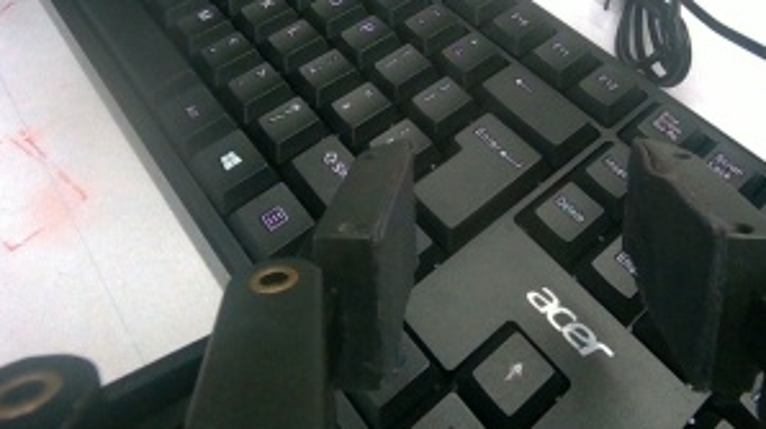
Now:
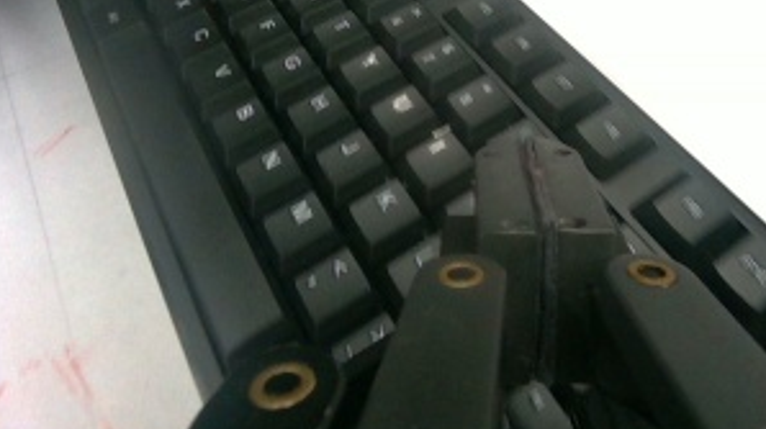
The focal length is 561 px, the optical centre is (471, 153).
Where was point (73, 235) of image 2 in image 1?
[20, 66]
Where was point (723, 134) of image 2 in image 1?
out of view
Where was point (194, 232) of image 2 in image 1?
[122, 35]
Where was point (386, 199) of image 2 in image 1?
[267, 2]
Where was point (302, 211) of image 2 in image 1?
[204, 14]
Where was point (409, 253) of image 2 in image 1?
[284, 28]
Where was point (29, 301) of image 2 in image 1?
out of view
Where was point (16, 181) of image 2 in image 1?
out of view
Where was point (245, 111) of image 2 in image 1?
out of view
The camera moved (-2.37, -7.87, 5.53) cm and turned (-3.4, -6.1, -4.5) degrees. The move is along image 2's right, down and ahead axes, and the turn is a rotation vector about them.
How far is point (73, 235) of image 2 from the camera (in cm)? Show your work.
Same point in image 1: (20, 66)
Lens distortion: small
Corrected for the turn = (20, 66) rotated by (3.4, 6.1, 4.5) degrees = (115, 8)
Parallax in y = 8 - 235 = -227 px
Pixels from centre = 8 - 153 = -145 px
Depth = (focal length * move down - pixels from centre * move ahead) / parallax = (561 * (-7.87) - (-145) * 5.53) / (-227) = (-4415.07 - (-801.85)) / (-227) = -3613.22 / (-227) = 15.9 cm
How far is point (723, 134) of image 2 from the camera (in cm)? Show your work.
Same point in image 1: out of view, so can't triangulate
Depth by eye: about 17.2 cm
